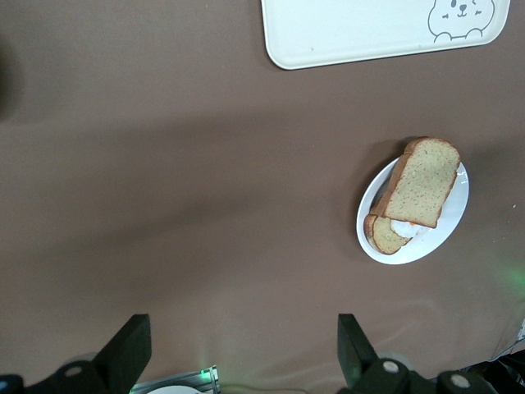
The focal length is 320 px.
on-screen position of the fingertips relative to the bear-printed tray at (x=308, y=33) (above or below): Below.
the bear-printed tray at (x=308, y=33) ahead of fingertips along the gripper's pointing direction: 28.1 cm.
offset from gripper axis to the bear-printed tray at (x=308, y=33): 6.8 cm to the right and 26.2 cm up.
